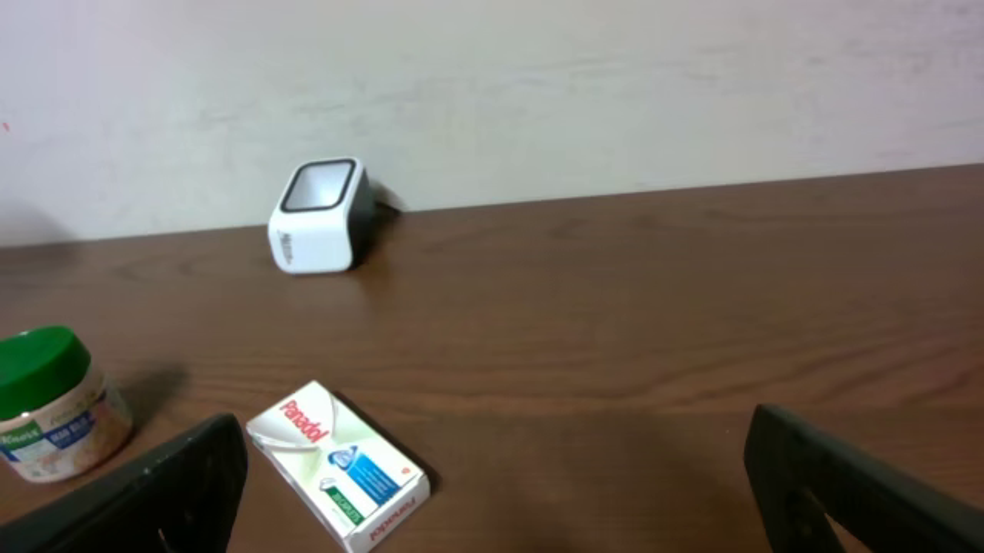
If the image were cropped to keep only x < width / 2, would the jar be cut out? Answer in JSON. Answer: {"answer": "no"}
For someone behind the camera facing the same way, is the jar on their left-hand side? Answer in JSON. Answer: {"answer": "yes"}
